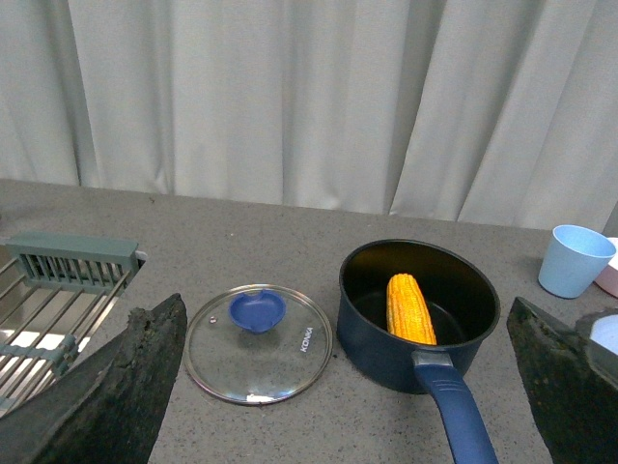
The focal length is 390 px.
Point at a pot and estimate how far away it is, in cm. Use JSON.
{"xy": [462, 302], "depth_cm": 47.2}
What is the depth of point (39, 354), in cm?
49.1
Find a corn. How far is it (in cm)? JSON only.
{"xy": [408, 319], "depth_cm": 41.2}
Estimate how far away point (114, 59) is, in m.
0.600
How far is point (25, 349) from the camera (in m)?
0.501
